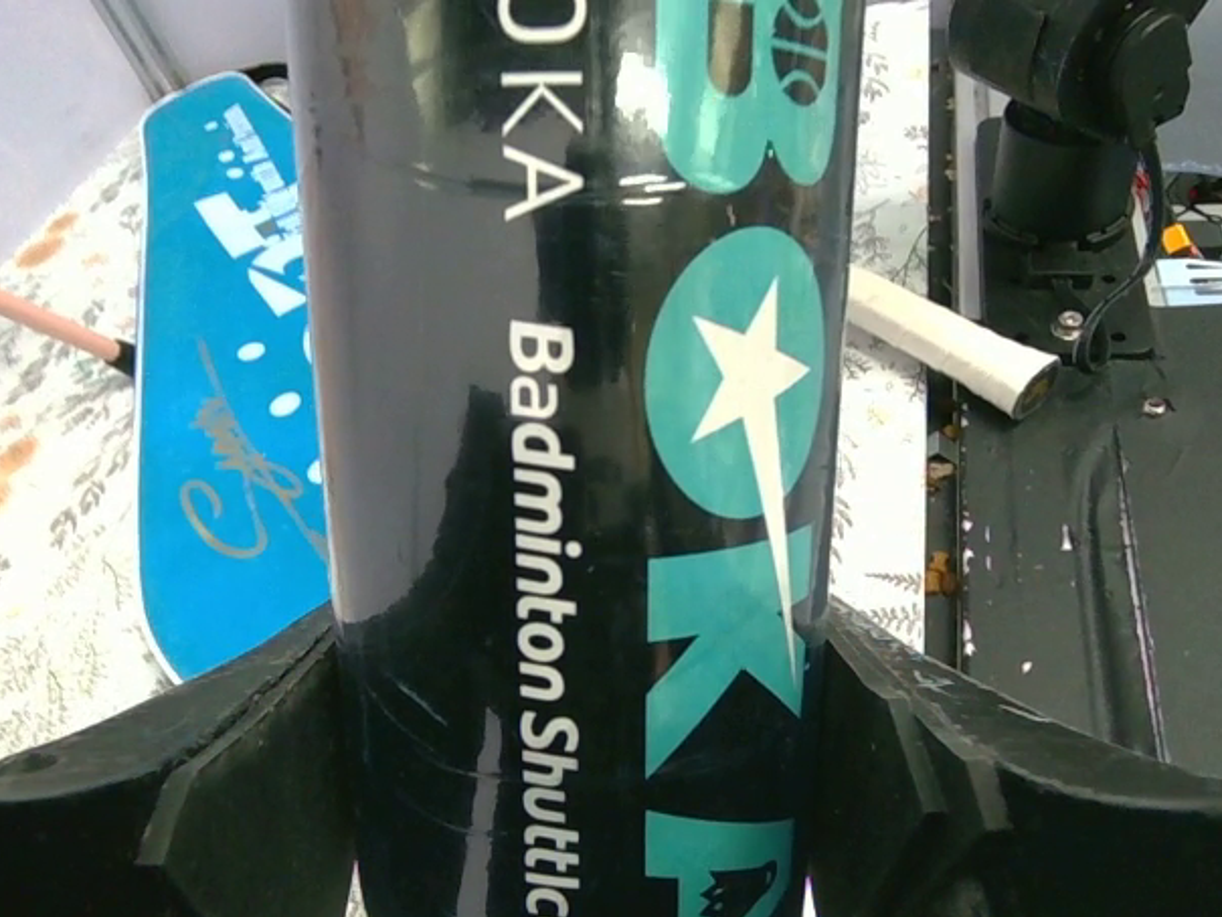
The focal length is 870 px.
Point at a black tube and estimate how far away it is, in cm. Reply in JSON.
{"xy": [575, 160], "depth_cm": 7.4}
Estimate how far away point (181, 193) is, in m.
0.661
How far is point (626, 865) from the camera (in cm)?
9.4
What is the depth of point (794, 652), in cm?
9.8
